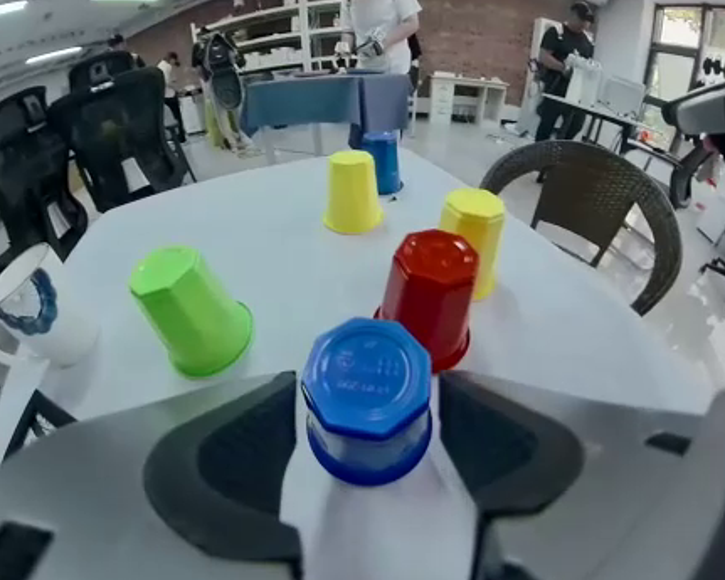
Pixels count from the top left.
[request] Camera distance of the yellow cup @ <475, 231>? Tell me briefly.
[reply] Estimated at 17 cm.
[request] Depth reading at the green cup @ <192, 311>? Answer in a sentence.
[reply] Its depth is about 14 cm.
[request] which is nearer, point <219, 296> or point <508, 131>
Answer in a sentence.
[reply] It looks like point <219, 296> is nearer.
[request] How far is the red cup @ <433, 291> from me, looking through this camera? Tell me briefly.
[reply] Roughly 13 cm.
[request] What's the depth of point <199, 100> in this frame? Tell me briefly.
[reply] Somewhere near 344 cm.
